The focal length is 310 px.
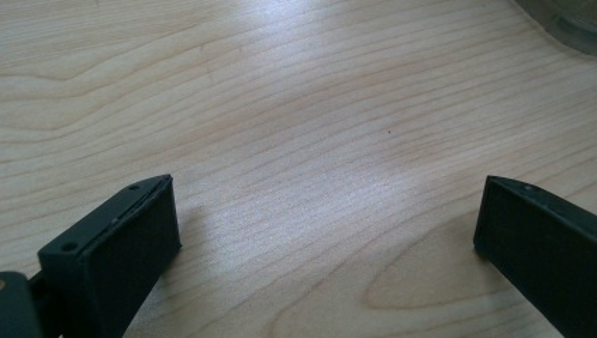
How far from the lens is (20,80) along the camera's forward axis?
125 millimetres

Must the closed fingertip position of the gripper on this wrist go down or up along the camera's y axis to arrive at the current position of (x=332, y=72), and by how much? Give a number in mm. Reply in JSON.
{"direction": "up", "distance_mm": 48}

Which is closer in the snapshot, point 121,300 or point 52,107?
point 121,300

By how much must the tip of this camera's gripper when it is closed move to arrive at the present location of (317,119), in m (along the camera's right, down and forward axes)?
(-0.002, -0.027, 0.003)

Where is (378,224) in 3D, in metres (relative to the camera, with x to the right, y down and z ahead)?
(0.026, 0.018, 0.099)

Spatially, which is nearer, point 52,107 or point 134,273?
point 134,273

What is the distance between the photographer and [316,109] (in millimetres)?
118

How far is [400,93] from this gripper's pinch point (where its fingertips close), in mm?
50

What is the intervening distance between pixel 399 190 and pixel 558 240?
1.91 inches

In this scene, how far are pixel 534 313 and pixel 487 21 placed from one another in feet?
0.41

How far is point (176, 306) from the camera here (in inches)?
3.46

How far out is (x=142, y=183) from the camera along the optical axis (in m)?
0.08

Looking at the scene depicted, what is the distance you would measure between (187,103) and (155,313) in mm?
75

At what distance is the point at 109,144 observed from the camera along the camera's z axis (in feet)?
0.36

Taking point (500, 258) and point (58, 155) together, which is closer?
point (500, 258)

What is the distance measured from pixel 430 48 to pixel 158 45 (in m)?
0.12

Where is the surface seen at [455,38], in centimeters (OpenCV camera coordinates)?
(7.0, -5.8, 13.5)

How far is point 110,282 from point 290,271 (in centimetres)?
4.8

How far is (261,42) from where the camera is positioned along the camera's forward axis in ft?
0.44

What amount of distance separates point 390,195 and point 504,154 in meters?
0.05

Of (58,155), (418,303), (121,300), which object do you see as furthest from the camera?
(58,155)

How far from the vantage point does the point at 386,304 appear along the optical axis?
0.09 meters

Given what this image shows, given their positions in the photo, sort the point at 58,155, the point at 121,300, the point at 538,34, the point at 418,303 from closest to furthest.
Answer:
the point at 121,300 → the point at 418,303 → the point at 58,155 → the point at 538,34

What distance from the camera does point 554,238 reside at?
59 mm

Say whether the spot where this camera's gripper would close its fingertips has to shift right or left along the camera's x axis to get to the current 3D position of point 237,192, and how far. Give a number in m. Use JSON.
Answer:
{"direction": "left", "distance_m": 0.030}

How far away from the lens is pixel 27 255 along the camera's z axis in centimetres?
9.4

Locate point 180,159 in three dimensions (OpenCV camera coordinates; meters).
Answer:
(-0.042, -0.003, 0.109)
